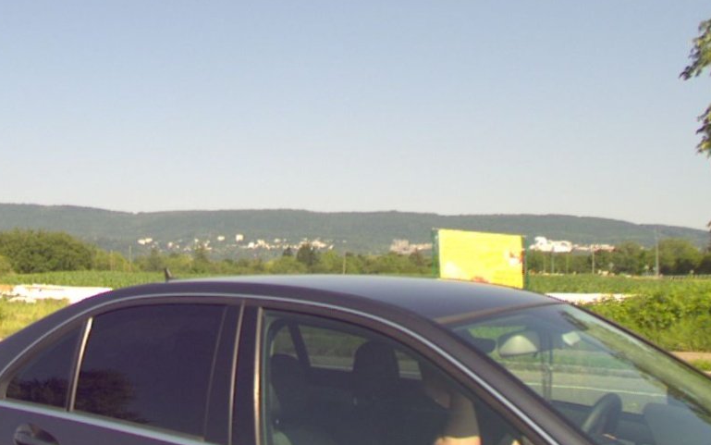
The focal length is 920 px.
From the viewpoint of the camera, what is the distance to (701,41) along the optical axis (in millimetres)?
27470

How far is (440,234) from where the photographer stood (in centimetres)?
2589

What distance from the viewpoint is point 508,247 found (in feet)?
89.7

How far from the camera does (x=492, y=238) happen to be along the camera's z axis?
2700cm

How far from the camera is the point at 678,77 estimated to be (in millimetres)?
28129

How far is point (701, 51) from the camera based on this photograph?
27.9m

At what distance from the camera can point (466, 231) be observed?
1042 inches

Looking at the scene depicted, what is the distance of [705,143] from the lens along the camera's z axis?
3017 centimetres
